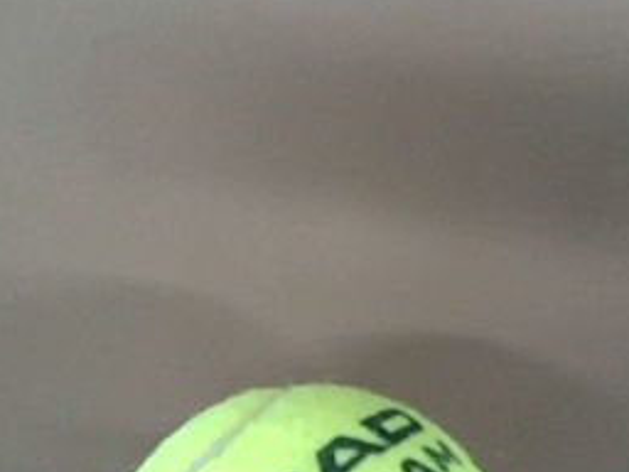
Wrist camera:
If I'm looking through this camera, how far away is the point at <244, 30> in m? 0.167
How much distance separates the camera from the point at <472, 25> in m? 0.164
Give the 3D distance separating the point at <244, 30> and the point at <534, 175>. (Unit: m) 0.058
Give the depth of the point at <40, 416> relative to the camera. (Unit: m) 0.196
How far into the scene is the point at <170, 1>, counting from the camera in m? 0.166
